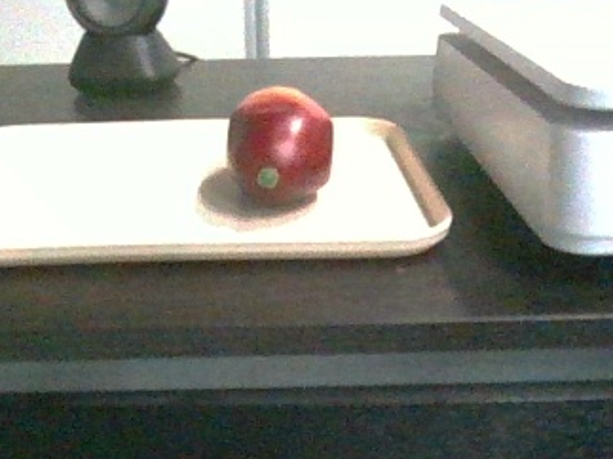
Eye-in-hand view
### The scanner would end up on which side, left or right, if the picture were turned through 360°?
[A] right
[B] left
B

### Seen from in front of a backlit sign showing this photo, does the scanner appear to the left or right of the mango?
[A] right
[B] left
B

### If the screen darkens row by row starting at the bottom, which of the scanner or the mango goes dark first?
[A] the scanner
[B] the mango
B

